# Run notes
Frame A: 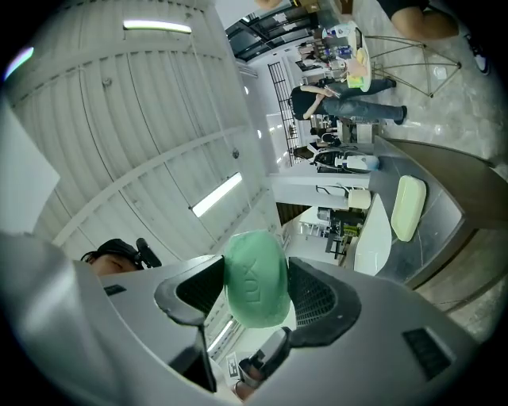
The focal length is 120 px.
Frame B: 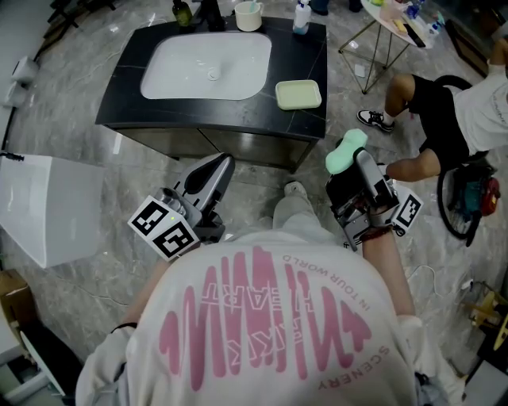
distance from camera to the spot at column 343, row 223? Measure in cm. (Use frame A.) Roughly 54 cm from the viewpoint.
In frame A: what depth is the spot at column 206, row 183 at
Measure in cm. Close to 210 cm.
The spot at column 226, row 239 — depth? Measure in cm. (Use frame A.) The depth is 243 cm.
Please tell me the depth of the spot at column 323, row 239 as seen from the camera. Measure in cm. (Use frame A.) About 471 cm from the camera.
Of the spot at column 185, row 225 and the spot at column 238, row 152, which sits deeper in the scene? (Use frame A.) It would be the spot at column 238, row 152.
